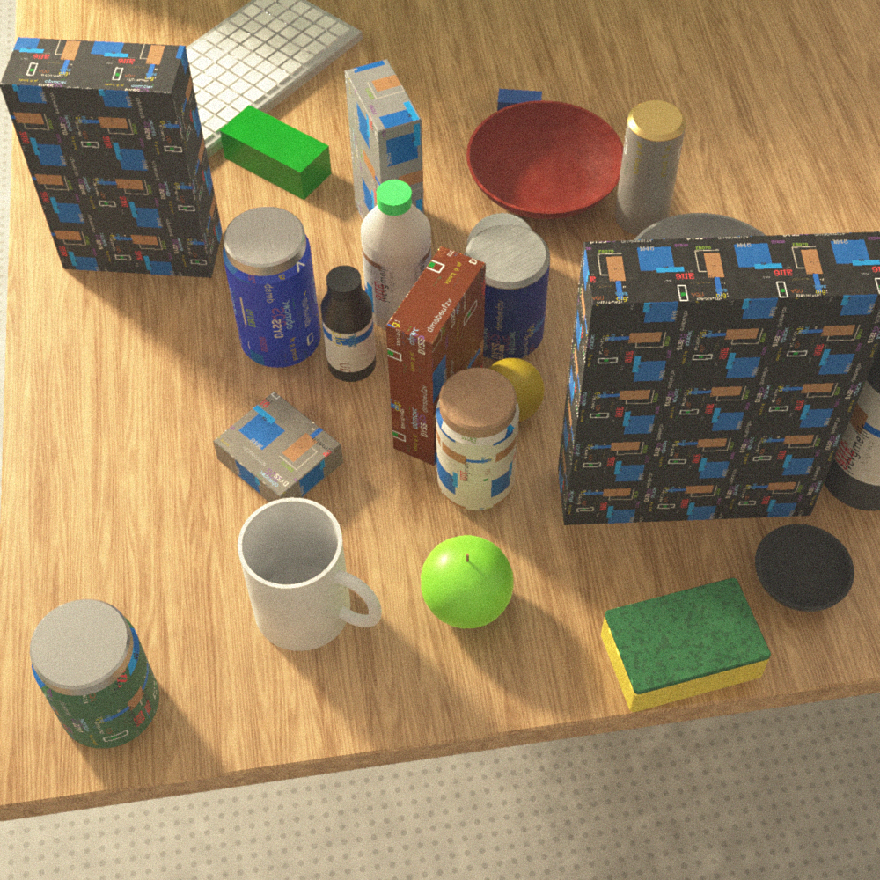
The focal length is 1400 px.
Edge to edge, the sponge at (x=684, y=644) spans 8.0 cm.
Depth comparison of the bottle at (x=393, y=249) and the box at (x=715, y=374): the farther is the bottle.
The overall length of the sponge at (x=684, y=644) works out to 11.7 cm.
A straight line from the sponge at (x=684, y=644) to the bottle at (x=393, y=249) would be 41.9 cm long.
